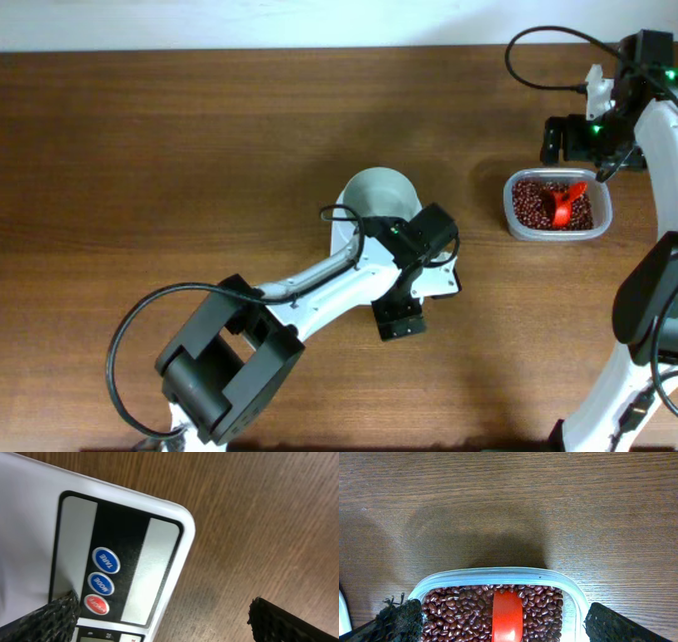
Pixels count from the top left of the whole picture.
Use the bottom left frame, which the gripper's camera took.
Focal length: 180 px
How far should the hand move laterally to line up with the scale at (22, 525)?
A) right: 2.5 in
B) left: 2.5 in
B) left: 2.5 in

